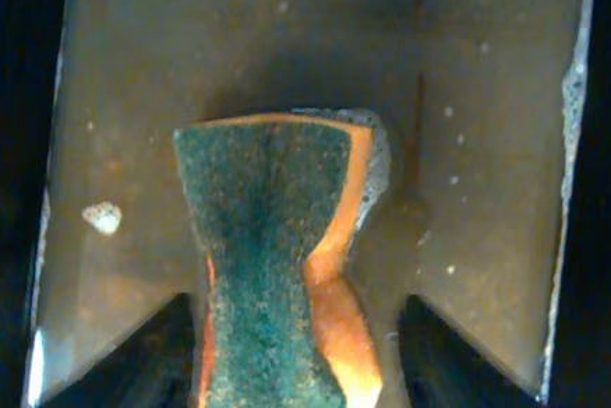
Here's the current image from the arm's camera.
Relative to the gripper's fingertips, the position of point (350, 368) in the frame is lower.
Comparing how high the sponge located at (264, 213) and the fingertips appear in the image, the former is higher.
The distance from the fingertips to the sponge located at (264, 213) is 24 millimetres.
